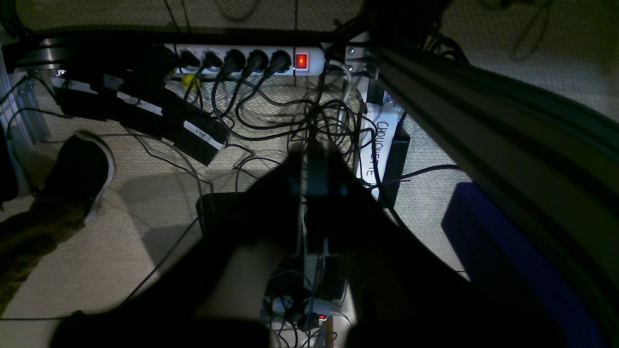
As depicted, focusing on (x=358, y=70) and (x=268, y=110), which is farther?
(x=268, y=110)

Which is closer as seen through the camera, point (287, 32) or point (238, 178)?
point (287, 32)

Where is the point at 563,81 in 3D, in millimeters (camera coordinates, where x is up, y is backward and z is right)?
(236, -645, 625)

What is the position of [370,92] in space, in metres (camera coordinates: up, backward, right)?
(0.187, -0.580, 0.126)

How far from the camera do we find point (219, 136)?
0.65 meters

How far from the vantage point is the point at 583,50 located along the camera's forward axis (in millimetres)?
609

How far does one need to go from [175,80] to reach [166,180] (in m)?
0.29

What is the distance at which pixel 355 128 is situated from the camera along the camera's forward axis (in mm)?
625

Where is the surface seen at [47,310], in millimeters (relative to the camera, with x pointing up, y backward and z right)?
(-549, -1053, -1094)

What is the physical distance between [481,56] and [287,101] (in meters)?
0.48

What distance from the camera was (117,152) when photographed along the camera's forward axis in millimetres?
709

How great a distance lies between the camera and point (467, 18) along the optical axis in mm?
590

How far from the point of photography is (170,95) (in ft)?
1.93

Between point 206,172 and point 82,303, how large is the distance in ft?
2.78

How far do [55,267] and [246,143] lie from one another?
0.89m

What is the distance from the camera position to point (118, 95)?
1.908 feet

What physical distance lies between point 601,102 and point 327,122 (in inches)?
28.11

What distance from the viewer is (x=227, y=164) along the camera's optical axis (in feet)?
2.39

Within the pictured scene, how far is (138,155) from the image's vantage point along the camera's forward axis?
71.4 cm

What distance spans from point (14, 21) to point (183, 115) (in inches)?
17.21
